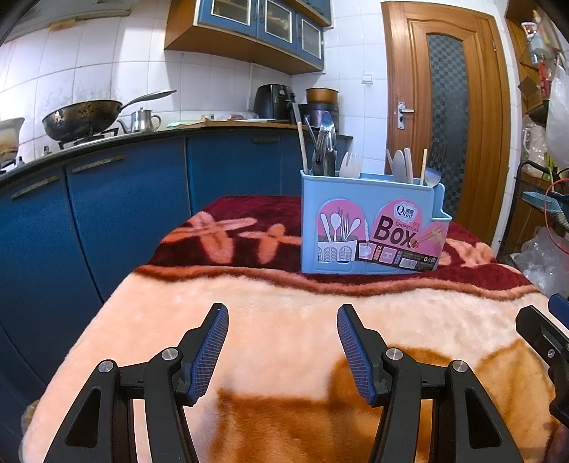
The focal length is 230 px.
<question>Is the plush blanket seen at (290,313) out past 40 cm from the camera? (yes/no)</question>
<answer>No.</answer>
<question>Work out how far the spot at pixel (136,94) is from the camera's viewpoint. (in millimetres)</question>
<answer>The depth is 818 mm.</answer>
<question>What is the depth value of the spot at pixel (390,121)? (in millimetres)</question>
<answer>That's 1287 mm.</answer>
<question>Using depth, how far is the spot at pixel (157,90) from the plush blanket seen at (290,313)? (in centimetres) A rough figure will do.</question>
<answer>About 124 cm apart.</answer>
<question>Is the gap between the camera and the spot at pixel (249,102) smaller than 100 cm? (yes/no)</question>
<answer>No.</answer>
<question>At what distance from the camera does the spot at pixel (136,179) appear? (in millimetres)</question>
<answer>549 mm from the camera.</answer>
